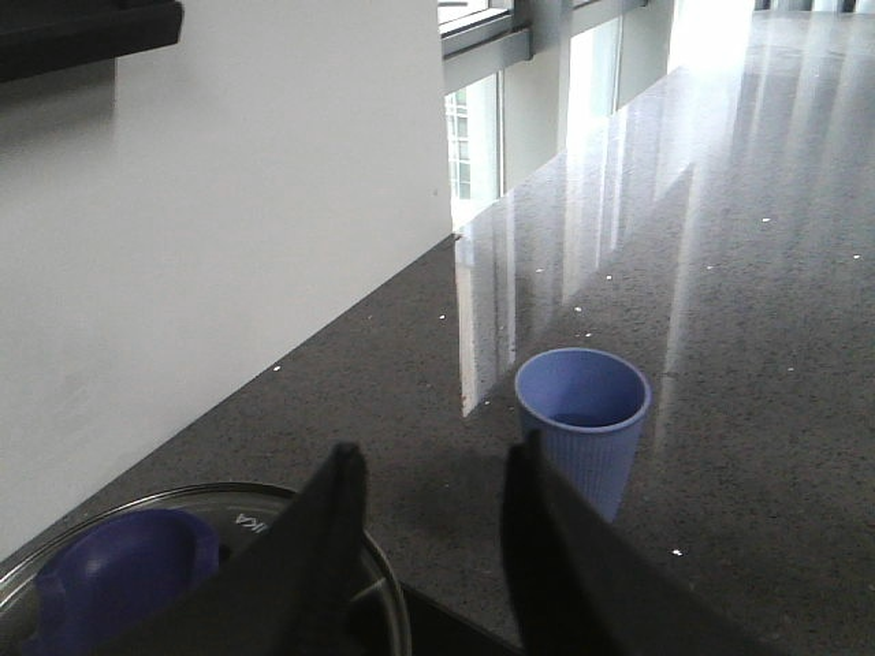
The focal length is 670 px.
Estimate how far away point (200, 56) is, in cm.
48.5
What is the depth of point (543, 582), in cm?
8.5
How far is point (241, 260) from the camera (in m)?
0.565
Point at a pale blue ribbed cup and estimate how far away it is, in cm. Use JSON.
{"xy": [581, 397], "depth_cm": 45.8}
